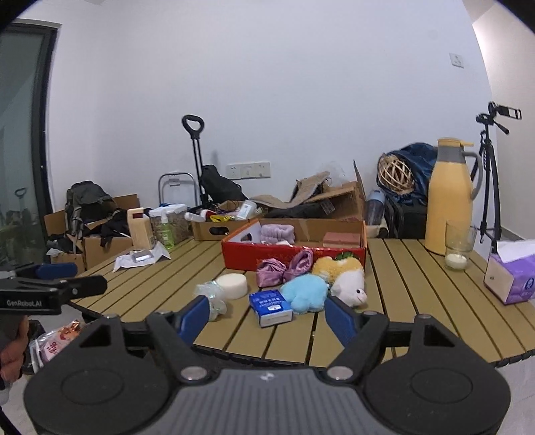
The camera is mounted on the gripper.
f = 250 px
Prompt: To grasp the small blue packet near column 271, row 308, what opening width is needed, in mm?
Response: around 56 millimeters

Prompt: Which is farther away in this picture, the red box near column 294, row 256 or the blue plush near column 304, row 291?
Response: the red box

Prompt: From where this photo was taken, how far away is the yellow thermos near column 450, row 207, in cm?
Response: around 49.6 centimeters

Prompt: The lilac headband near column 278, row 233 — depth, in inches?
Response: around 27.2 inches

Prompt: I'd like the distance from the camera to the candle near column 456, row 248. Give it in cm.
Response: around 44.1 centimeters

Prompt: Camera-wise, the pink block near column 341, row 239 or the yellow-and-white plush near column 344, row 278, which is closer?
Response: the yellow-and-white plush

